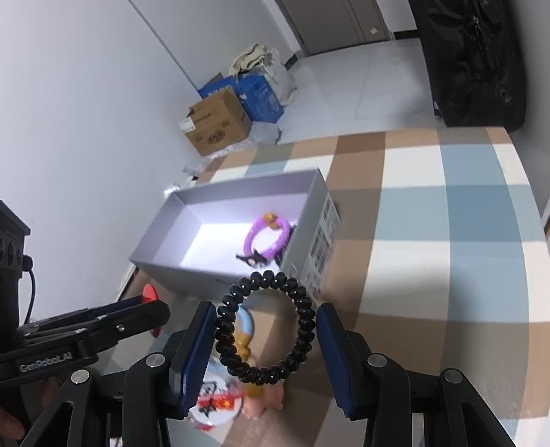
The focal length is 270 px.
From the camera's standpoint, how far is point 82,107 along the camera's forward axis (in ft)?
2.539

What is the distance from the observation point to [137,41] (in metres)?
0.921

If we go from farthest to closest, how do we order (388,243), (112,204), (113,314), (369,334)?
(112,204)
(388,243)
(369,334)
(113,314)

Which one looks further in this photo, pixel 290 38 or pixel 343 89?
pixel 290 38

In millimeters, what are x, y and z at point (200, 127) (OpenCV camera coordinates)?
(-333, -438, 1118)

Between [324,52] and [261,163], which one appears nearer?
[261,163]

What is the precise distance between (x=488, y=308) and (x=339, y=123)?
1.157 metres

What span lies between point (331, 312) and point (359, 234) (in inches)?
4.93

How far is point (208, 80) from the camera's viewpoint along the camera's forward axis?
1.337 metres

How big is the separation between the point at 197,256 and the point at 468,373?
28.0 centimetres

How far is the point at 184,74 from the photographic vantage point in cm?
118.9

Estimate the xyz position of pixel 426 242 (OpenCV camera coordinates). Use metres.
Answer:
(0.117, 0.013, 0.180)

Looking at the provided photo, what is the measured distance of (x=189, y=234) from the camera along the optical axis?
0.309 m

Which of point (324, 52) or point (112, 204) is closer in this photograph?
point (112, 204)

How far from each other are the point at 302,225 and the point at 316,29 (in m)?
2.525

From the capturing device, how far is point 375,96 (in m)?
1.186

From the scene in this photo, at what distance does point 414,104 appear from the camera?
1008 millimetres

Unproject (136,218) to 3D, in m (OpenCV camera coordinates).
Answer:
(-0.590, -0.028, 1.026)

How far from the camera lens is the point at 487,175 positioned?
0.184 m

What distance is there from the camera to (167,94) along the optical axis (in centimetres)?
111.6

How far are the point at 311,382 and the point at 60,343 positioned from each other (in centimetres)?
15.2

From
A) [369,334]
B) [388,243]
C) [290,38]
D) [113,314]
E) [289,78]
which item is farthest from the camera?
[290,38]

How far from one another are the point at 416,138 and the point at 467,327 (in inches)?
8.34
